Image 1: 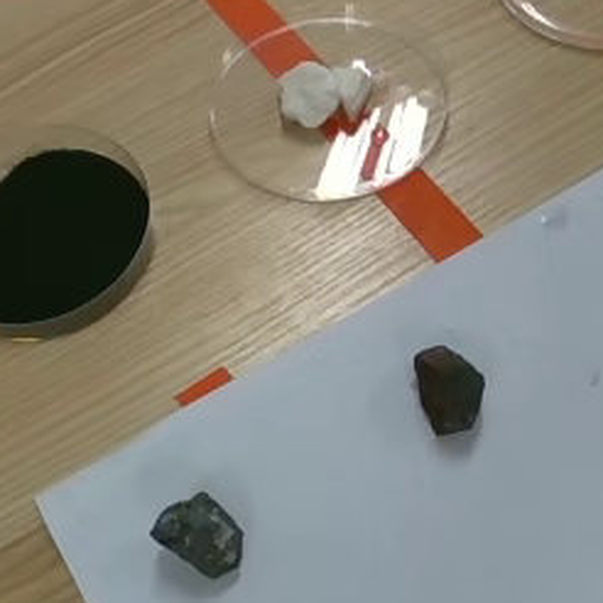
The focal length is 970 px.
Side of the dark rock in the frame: left.
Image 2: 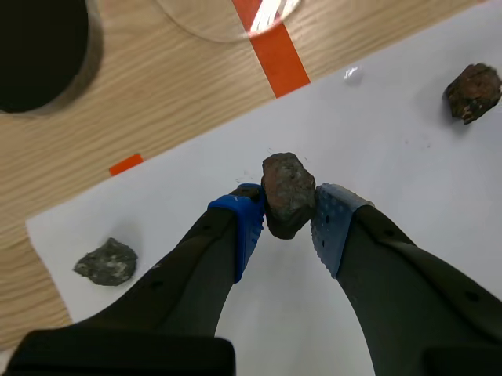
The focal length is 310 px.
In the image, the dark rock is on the left.
